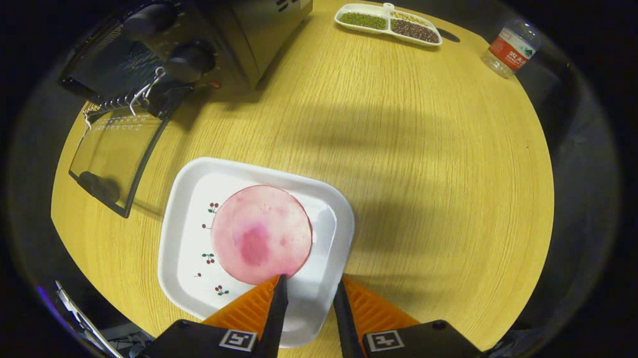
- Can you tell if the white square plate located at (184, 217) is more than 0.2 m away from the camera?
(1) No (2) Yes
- 1
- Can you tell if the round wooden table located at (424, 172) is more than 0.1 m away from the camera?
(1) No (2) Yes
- 2
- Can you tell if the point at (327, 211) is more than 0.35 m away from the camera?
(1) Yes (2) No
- 2
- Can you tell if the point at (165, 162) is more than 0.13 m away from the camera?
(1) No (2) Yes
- 2
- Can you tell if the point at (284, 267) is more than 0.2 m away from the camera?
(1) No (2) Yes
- 1
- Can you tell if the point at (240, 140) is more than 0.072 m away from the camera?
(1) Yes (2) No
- 1
